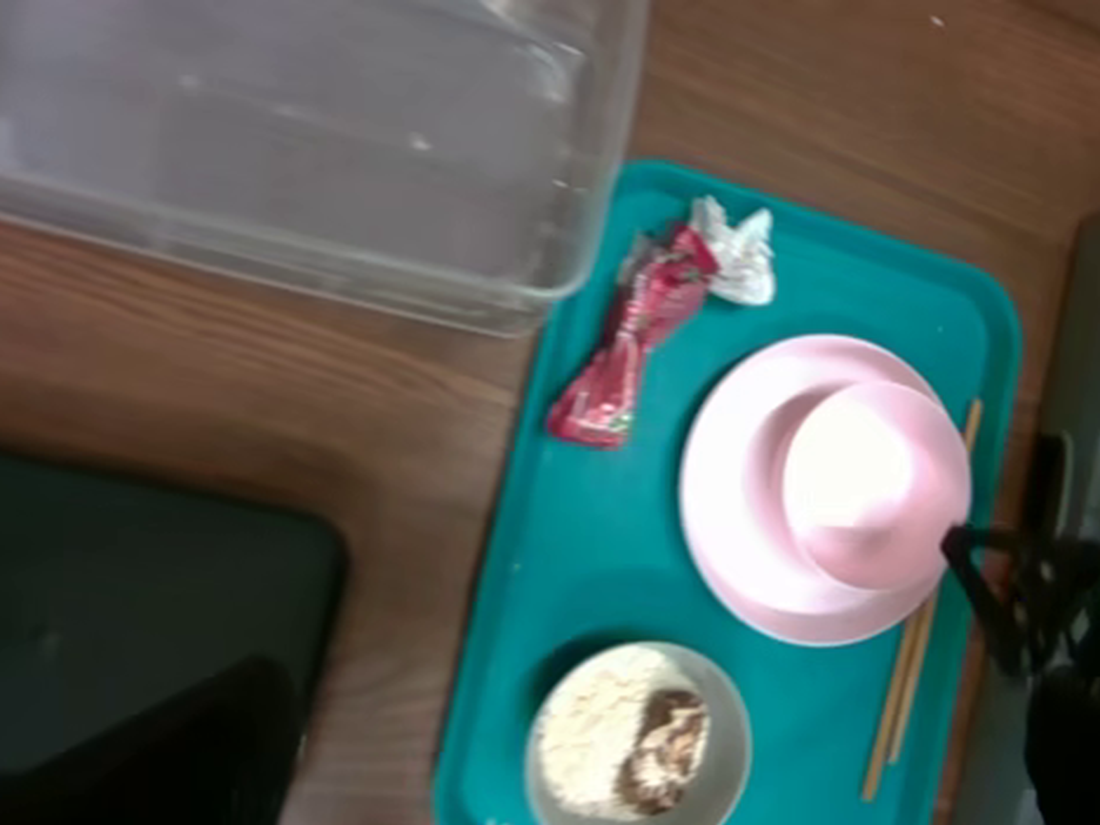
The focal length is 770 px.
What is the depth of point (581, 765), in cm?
42.2
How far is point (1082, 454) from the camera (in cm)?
48.5
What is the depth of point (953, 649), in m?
0.496
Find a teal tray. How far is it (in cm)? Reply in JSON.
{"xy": [588, 586], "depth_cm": 44.4}
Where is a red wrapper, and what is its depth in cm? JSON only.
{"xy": [661, 294], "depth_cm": 42.4}
